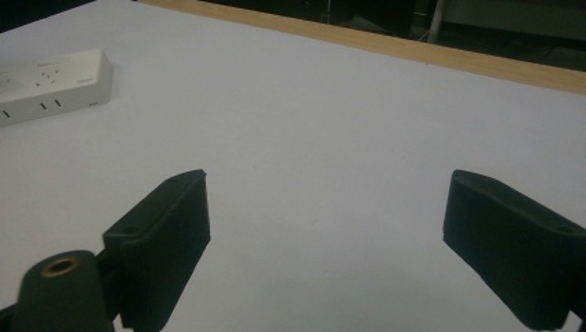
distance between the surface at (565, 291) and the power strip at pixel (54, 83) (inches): 15.8
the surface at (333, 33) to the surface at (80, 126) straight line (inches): 13.9
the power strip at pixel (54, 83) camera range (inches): 12.0
